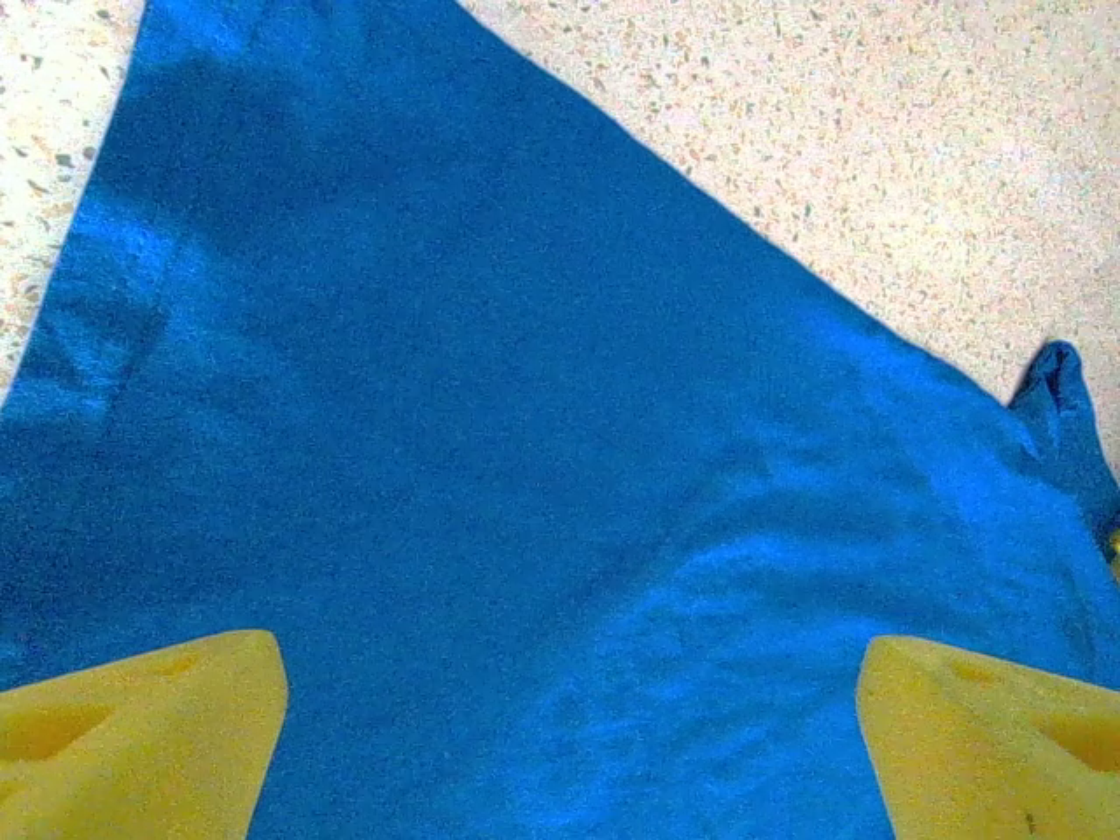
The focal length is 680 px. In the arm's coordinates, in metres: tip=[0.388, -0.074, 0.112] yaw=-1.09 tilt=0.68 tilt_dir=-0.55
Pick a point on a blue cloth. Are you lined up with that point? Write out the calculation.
Blue cloth: pixel (410, 380)
Where the gripper would land if lowered straight down: (354, 507)
Error right in the image ≈ 0.016 m
Error up in the image ≈ 0.031 m
Image right, in the arm's axes = (cos(yaw), sin(yaw)) = (cos(-1.09), sin(-1.09)) = (0.462, -0.887)
Image up, in the arm's axes = (-sin(yaw), cos(yaw)) = (0.887, 0.462)
Move = error right × image right + error up × image up = 0.016 × (0.462, -0.887) + 0.031 × (0.887, 0.462) = (0.035, 0.000) m
Target = tip + move = (0.388, -0.074) + (0.035, 0.000) = (0.423, -0.074) m
Length of the move = √(0.035² + 0.000²) = 0.035 m
Lined up (within 0.02 m)? 0.035 ≥ 0.02, so no
